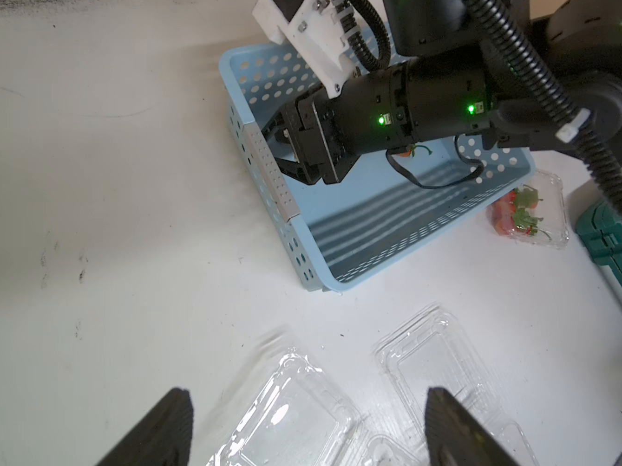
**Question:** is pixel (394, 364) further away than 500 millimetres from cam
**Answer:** No.

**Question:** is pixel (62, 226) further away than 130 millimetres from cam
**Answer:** Yes.

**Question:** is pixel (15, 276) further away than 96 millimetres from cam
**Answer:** Yes.

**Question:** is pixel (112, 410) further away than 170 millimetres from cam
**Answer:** Yes.

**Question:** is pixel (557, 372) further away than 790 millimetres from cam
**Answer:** No.

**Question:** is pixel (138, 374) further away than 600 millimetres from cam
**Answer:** No.

